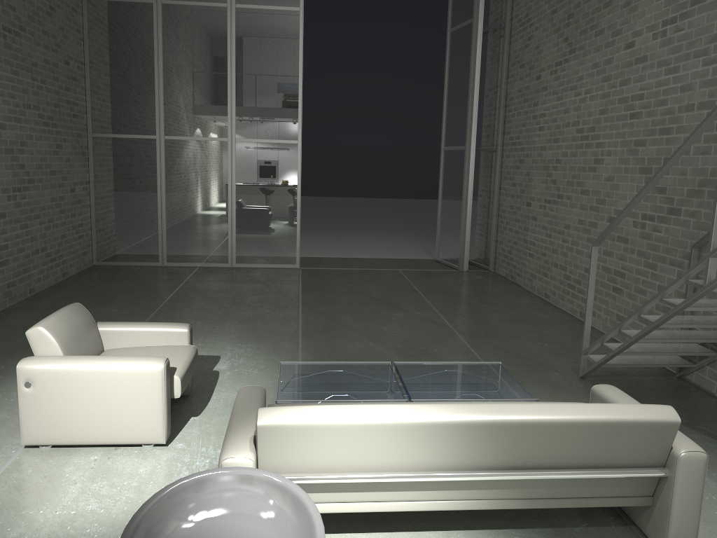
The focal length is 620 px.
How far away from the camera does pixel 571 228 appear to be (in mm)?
7499

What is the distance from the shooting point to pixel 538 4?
8.66 metres

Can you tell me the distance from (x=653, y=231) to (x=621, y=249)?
1.94 feet

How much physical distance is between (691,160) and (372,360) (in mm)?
3188

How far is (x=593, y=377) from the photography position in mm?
5214

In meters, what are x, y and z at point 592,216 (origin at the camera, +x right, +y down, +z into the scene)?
(2.62, -0.59, 6.95)

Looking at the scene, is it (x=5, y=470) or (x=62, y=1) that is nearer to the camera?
(x=5, y=470)

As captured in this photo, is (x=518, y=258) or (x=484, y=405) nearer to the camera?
(x=484, y=405)

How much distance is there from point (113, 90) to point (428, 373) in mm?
7365

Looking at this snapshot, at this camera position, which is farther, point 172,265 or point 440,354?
point 172,265

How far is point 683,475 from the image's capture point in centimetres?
268

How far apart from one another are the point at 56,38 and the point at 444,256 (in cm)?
677

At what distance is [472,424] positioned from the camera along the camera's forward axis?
2558mm

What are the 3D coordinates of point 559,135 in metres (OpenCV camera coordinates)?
(2.55, -1.69, 7.86)

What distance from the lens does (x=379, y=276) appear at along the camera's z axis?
960 centimetres

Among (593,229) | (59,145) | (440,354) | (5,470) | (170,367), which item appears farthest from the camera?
(59,145)

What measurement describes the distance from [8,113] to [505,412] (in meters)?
6.65

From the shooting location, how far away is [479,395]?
4.00 metres

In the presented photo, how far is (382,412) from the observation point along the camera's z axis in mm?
2548

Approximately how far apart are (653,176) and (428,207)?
2167 centimetres

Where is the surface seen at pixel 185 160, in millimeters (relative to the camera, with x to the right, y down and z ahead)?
(-2680, -1690, 9641)

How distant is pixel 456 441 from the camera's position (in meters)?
2.60

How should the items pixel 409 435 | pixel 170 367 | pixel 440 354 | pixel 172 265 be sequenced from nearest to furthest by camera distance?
pixel 409 435 < pixel 170 367 < pixel 440 354 < pixel 172 265
